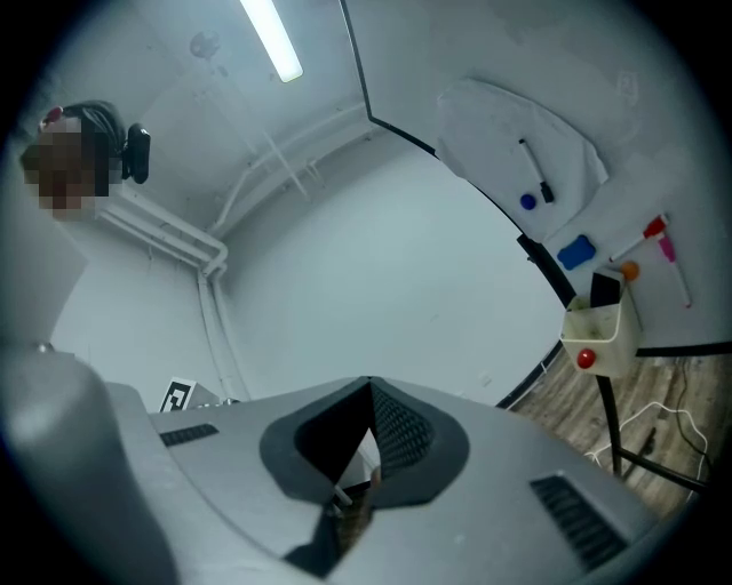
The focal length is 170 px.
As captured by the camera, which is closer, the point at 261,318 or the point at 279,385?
the point at 279,385

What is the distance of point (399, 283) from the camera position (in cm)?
152.7

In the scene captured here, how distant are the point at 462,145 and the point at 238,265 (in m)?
2.448

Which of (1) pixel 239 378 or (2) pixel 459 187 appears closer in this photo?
(1) pixel 239 378

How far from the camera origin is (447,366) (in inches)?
50.86

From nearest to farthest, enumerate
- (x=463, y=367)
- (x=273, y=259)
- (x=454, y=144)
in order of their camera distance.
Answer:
(x=454, y=144) < (x=463, y=367) < (x=273, y=259)

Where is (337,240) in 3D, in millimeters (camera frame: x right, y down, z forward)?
(-329, -559, 1743)

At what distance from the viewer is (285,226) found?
191.4 cm

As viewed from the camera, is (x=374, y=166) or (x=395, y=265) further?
(x=374, y=166)

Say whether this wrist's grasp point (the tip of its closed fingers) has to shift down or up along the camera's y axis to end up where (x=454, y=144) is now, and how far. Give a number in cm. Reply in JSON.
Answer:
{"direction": "up", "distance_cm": 36.7}

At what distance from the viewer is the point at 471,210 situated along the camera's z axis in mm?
1612

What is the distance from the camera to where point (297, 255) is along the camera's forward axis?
176.5 cm

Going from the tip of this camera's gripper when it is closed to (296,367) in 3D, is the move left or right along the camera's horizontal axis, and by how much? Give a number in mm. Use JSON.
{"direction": "left", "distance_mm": 658}

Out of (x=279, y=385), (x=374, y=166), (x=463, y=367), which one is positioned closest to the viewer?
(x=463, y=367)

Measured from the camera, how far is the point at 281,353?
4.911ft

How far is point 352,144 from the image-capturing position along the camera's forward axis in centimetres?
218.3

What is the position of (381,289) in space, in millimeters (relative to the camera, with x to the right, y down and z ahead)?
(107, -39, 1535)

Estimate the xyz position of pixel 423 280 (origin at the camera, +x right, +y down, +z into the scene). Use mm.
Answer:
(485, -121, 1504)

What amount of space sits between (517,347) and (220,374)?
260.8cm

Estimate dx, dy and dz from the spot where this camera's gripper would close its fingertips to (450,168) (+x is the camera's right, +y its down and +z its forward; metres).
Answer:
(0.192, -0.343, 0.220)

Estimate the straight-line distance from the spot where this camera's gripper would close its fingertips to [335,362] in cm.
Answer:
144.6

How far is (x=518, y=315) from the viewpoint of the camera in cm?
128.3

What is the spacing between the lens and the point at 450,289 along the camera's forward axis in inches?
57.02

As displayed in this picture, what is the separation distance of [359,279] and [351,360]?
0.727 m

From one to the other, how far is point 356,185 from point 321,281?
129.6 cm

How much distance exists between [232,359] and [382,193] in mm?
2386

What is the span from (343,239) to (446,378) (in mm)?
1620
